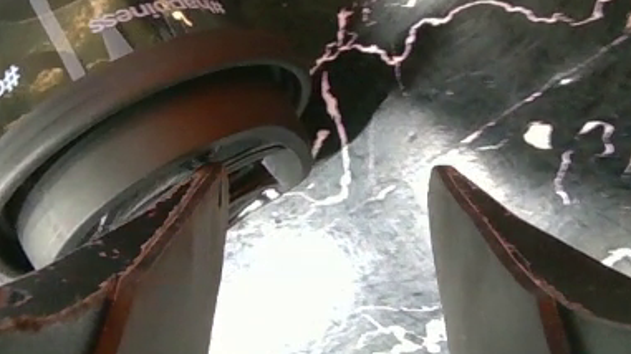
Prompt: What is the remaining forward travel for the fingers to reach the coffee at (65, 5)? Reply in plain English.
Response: The approach-axis offset between the TCP and the coffee at (65, 5) is 2.5 cm.

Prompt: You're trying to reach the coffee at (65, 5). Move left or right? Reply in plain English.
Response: The coffee at (65, 5) lies to the gripper's left.

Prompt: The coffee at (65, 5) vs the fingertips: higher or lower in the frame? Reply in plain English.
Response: In the frame, the coffee at (65, 5) appears higher than the fingertips.

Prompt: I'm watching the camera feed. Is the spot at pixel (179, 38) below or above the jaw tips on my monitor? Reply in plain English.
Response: The spot at pixel (179, 38) appears above the jaw tips in the camera image.

